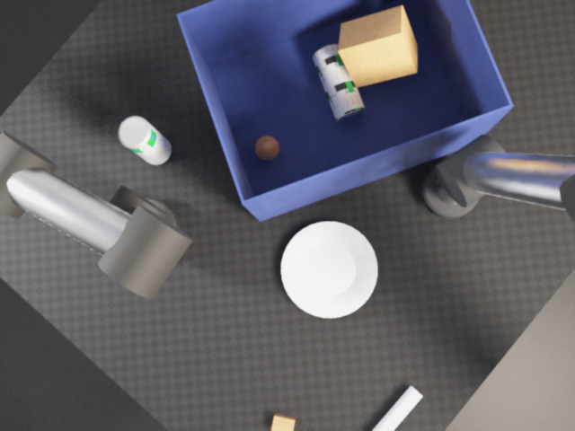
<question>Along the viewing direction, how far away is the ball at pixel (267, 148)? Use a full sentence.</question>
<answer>The depth at the ball at pixel (267, 148) is 40.2 inches.</answer>
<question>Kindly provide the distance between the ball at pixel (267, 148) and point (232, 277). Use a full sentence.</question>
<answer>The 3D distance between the ball at pixel (267, 148) and point (232, 277) comes to 9.2 inches.</answer>
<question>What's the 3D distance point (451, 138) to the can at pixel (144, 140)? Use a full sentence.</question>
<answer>Going straight from point (451, 138) to the can at pixel (144, 140) covers 18.8 inches.</answer>
